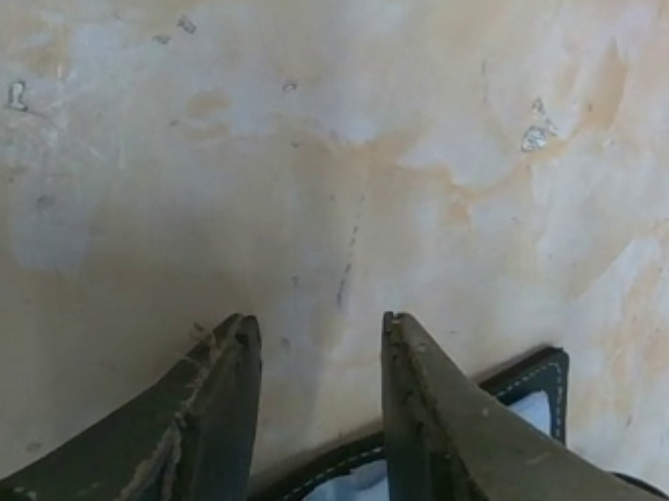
So how far away from us is the point at <316, 406> in this picture? A rough figure will do. 17 centimeters, roughly.
In terms of distance to the camera, which is greater: the point at <468, 372> or the point at <302, 218>? The point at <468, 372>.
What's the camera's distance to the point at <370, 490>? A rough figure will do. Maybe 18 centimeters.
what is distance of the point at <120, 482> to the camera
A rough figure will do. 8 centimeters.
